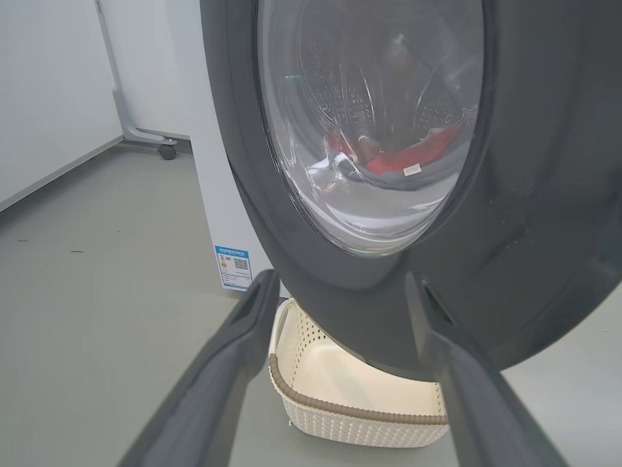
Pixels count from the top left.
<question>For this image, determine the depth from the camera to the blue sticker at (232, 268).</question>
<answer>26 inches</answer>
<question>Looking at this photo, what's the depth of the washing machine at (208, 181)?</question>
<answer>22 inches</answer>
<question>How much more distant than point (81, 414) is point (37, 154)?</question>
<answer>18 inches</answer>
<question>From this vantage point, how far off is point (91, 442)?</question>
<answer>18 inches</answer>
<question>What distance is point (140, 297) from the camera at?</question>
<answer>28 inches</answer>
